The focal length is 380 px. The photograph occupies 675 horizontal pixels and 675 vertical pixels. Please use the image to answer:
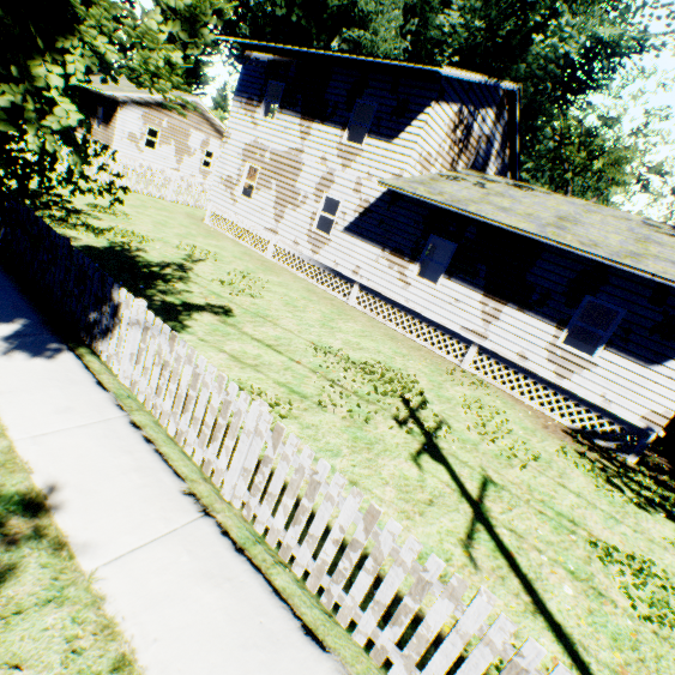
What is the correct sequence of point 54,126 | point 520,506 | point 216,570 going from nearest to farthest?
1. point 54,126
2. point 216,570
3. point 520,506

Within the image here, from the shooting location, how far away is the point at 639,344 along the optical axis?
33.7 ft

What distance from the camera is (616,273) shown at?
10.4 metres

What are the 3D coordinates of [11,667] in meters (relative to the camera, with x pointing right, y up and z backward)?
(-2.05, -2.07, -2.35)

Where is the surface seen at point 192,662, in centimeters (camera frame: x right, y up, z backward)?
(-105, -235, -274)

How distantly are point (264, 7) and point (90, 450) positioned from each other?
119 ft

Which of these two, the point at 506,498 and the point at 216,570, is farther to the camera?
the point at 506,498

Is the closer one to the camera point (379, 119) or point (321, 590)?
point (321, 590)

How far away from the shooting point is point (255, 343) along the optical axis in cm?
854

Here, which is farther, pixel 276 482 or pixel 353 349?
pixel 353 349

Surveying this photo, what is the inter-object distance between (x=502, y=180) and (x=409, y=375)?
10874 millimetres

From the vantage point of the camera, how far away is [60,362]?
17.2 feet

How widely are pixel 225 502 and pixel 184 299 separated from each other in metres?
6.40

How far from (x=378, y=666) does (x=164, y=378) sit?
3758 millimetres

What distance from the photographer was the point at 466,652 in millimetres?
3729

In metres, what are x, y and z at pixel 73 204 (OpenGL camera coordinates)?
(-9.57, 4.82, -13.73)

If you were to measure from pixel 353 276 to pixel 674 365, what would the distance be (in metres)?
9.89

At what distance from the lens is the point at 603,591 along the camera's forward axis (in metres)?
5.31

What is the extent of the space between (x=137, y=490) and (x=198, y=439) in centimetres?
88

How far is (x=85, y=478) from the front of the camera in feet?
12.3

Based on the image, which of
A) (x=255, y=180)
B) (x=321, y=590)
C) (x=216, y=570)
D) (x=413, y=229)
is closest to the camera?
(x=216, y=570)

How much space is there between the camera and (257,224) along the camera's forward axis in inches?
702

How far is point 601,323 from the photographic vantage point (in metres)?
18.8
